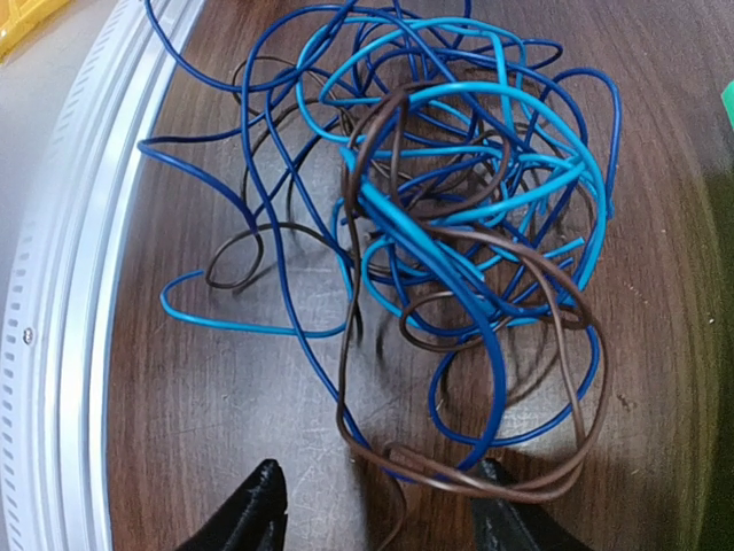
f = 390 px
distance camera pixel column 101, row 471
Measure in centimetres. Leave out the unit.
13.7
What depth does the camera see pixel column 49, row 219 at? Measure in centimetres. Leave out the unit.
18.7
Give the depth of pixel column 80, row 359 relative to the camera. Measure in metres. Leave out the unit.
0.154
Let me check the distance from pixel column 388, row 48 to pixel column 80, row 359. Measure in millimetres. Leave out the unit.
209
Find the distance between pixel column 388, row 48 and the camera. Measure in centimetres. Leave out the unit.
15.2
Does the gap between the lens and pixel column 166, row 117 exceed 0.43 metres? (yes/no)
no
